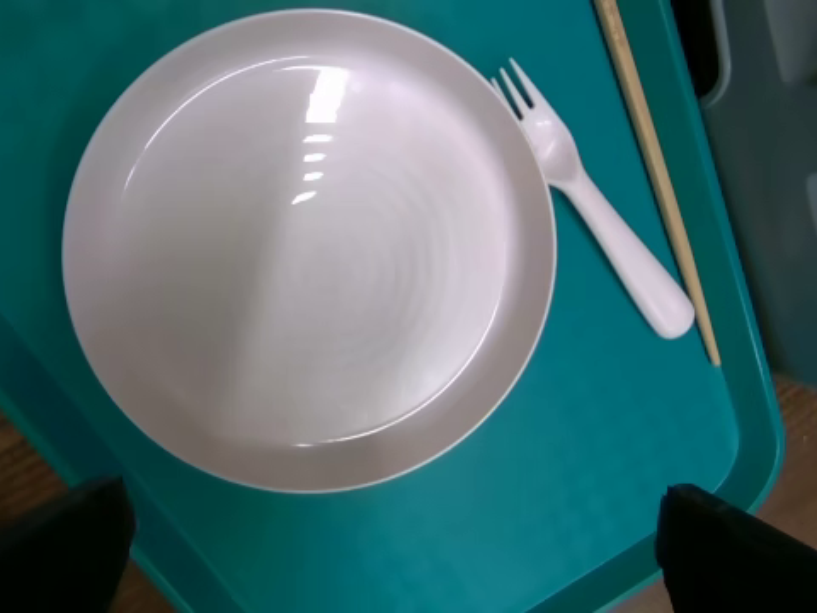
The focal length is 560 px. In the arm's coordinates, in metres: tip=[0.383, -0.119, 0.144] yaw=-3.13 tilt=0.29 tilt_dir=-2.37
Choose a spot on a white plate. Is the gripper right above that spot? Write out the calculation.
White plate: at (310, 237)
Spot straight below the gripper: (320, 302)
Error right in the picture: about -0.004 m
Error up in the picture: about 0.027 m
Picture right, in the arm's axes = (cos(yaw), sin(yaw)) = (cos(-3.13), sin(-3.13)) = (-1.000, -0.012)
Picture up, in the arm's axes = (-sin(yaw), cos(yaw)) = (0.012, -1.000)
Move = error right * picture right + error up * picture up = -0.004 * (-1.000, -0.012) + 0.027 * (0.012, -1.000) = (0.004, -0.027) m
Target = tip + move = (0.383, -0.119) + (0.004, -0.027) = (0.387, -0.146) m
Distance to move = sqrt(0.004^2 + (-0.027)^2) = 0.027 m
Lined up (within 0.02 m)? 0.027 >= 0.02, so no
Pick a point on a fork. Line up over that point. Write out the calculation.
Fork: at (657, 295)
Spot straight below the gripper: (320, 302)
Error right in the picture: about 0.158 m
Error up in the picture: about -0.002 m
Picture right, in the arm's axes = (cos(yaw), sin(yaw)) = (cos(-3.13), sin(-3.13)) = (-1.000, -0.012)
Picture up, in the arm's axes = (-sin(yaw), cos(yaw)) = (0.012, -1.000)
Move = error right * picture right + error up * picture up = 0.158 * (-1.000, -0.012) + (-0.002) * (0.012, -1.000) = (-0.158, 0.000) m
Target = tip + move = (0.383, -0.119) + (-0.158, 0.000) = (0.225, -0.119) m
Distance to move = sqrt((-0.158)^2 + 0.000^2) = 0.158 m
Lined up to begin with (within 0.02 m)? 0.158 >= 0.02, so no
